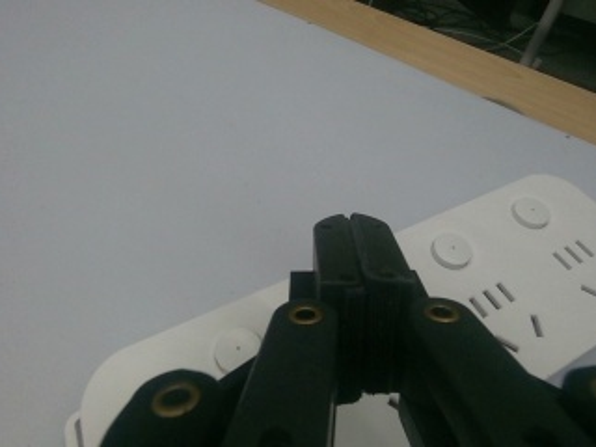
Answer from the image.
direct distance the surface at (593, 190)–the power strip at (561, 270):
10.0 cm
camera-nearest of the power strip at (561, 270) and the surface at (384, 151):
the power strip at (561, 270)
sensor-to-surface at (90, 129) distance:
22.8 cm
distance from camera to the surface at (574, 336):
13.0 cm
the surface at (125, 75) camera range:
26.0 cm
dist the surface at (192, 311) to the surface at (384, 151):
13.4 cm
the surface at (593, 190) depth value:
21.5 cm
